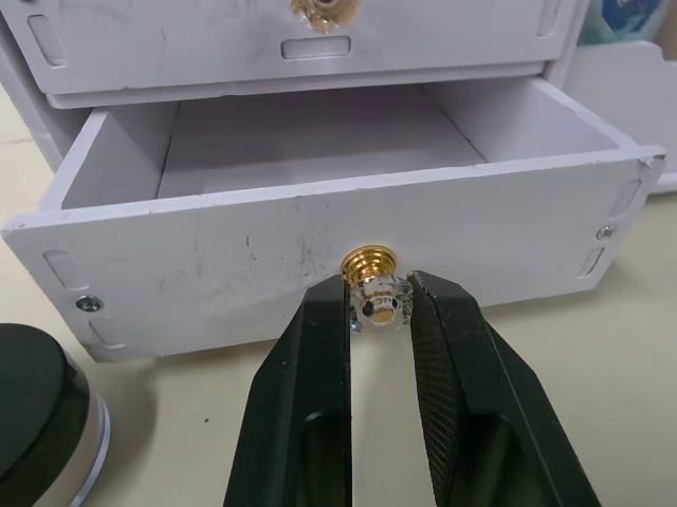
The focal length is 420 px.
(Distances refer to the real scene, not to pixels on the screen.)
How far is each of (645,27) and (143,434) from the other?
0.220m

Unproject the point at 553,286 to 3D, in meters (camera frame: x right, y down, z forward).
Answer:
(0.064, 0.010, 0.124)

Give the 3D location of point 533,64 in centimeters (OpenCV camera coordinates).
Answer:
(6.1, -5.9, 13.0)

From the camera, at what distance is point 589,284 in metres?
0.126

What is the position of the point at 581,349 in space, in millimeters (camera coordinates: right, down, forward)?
(74, 30, 127)

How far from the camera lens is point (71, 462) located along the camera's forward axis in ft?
0.312

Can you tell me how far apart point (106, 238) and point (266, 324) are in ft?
0.144

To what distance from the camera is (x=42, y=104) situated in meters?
0.119

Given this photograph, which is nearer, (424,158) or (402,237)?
(402,237)

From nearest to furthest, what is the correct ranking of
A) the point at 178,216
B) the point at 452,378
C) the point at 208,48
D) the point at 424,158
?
the point at 452,378, the point at 178,216, the point at 208,48, the point at 424,158

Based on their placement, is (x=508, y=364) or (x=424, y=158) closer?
(x=508, y=364)

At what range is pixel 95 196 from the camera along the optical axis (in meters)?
0.106

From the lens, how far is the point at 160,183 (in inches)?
6.30

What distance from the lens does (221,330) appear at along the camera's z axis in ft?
0.363

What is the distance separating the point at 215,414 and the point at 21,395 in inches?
1.79

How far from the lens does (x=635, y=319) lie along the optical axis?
135 mm

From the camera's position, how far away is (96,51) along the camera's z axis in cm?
10.9

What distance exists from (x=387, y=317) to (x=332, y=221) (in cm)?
2.6

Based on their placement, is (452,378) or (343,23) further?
(343,23)

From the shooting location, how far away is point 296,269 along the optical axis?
99mm

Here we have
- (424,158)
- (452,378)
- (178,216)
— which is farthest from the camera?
(424,158)

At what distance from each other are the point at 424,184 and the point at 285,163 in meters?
0.093
